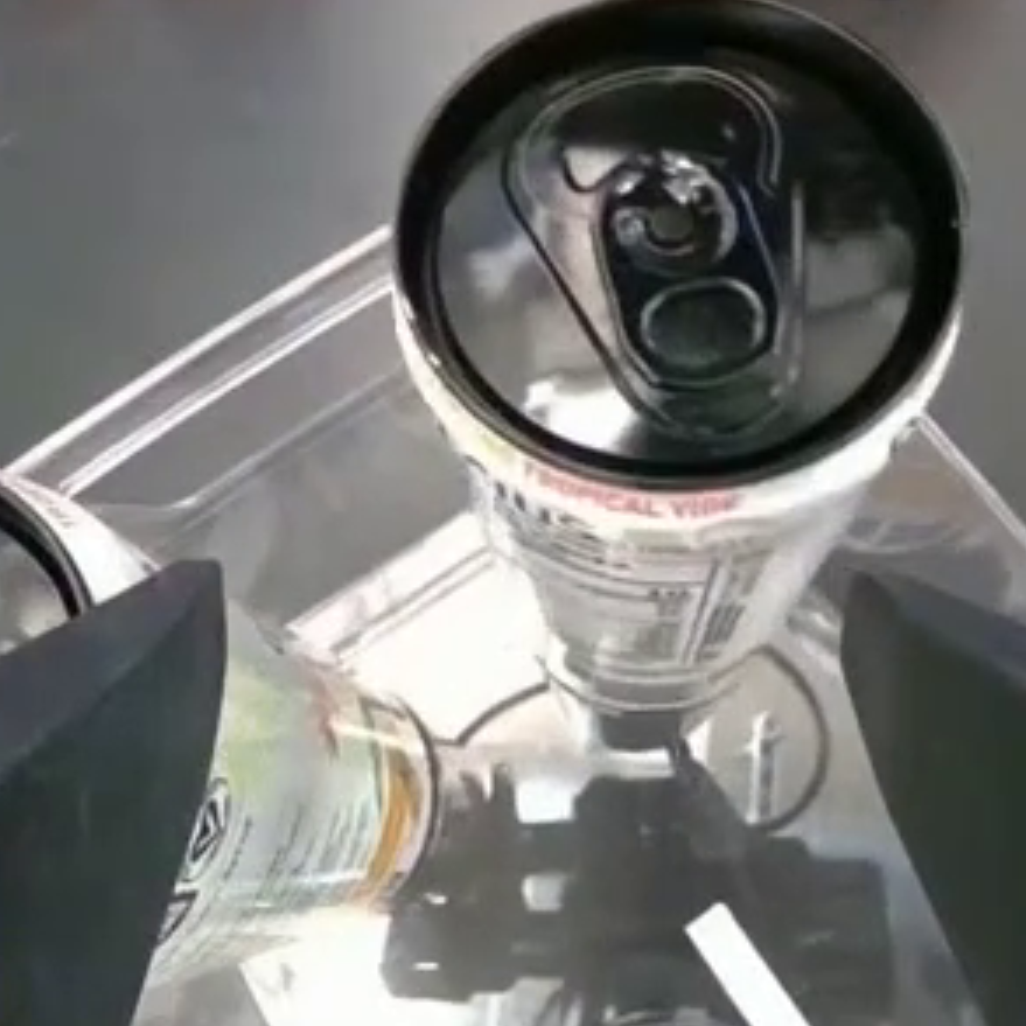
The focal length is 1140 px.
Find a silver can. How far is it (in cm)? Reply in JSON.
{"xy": [677, 229], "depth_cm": 10.7}
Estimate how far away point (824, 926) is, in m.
0.227
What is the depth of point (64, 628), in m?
0.089
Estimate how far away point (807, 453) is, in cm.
9.7
